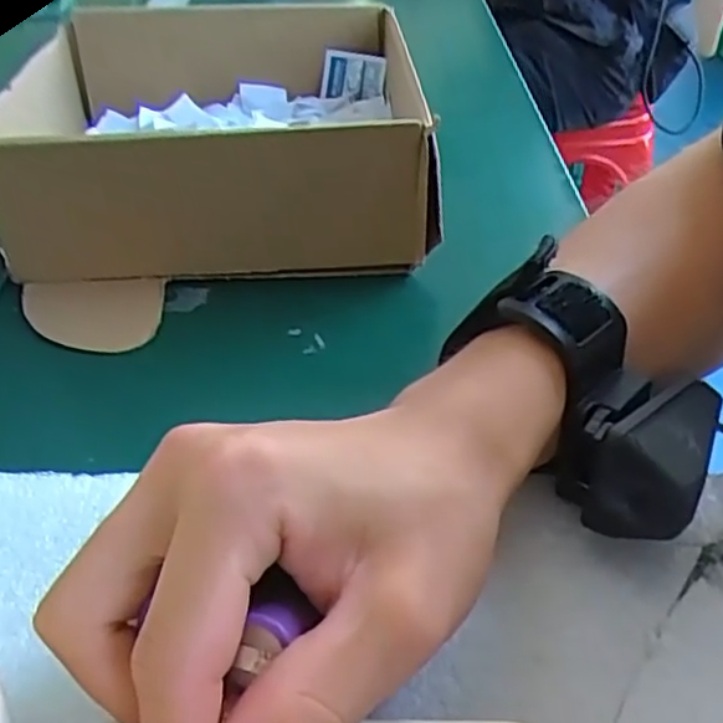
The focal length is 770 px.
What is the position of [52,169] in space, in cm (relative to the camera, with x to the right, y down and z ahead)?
(-13.3, -8.2, 33.8)

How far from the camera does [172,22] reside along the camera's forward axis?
0.493 m

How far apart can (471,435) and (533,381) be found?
3.4 cm

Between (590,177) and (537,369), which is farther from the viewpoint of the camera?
(590,177)

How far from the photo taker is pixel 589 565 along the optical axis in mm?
237

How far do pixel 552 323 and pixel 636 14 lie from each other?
1143 mm

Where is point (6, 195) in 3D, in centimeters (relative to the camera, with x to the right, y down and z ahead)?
(-15.6, -7.3, 34.4)

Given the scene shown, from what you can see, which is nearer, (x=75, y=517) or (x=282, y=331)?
(x=75, y=517)

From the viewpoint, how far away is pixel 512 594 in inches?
8.95

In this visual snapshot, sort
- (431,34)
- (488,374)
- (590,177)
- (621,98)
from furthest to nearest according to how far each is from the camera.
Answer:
1. (590,177)
2. (621,98)
3. (431,34)
4. (488,374)

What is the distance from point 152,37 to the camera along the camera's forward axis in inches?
19.50

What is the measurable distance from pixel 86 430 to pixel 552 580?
200 mm

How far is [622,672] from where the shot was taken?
0.208m

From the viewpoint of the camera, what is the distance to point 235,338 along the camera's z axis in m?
0.346

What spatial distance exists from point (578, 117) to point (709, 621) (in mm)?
1183

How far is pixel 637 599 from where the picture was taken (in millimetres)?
226

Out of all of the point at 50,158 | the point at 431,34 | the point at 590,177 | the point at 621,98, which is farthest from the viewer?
the point at 590,177

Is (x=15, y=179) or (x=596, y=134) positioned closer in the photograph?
(x=15, y=179)

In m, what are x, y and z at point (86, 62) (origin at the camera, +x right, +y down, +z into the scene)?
(-0.171, -0.185, 0.491)

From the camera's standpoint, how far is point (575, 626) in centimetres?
22.0

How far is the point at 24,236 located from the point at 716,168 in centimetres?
30.2

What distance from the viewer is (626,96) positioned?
128.2 centimetres

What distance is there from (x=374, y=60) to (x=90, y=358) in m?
0.274
